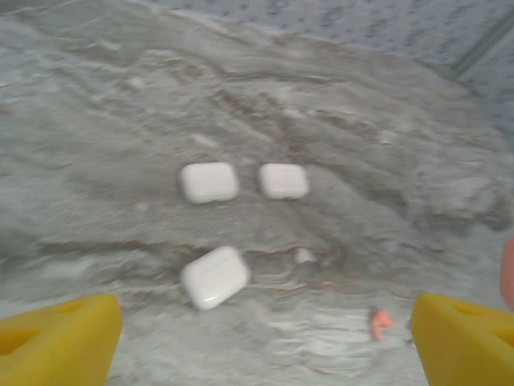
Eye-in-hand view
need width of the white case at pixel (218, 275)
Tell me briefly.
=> From the image, the width of the white case at pixel (218, 275) is estimated at 0.059m.
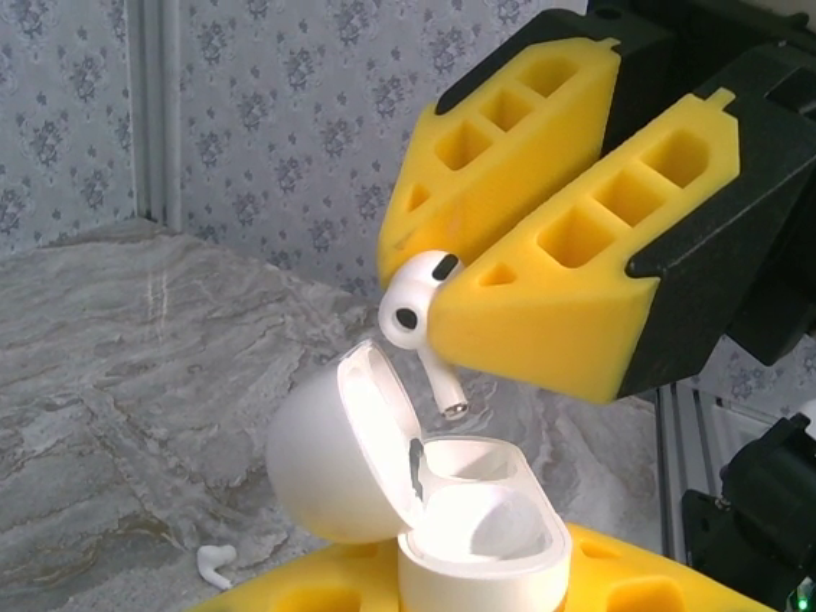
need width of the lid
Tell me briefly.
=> From the image, the width of the lid is estimated at 0.021m.
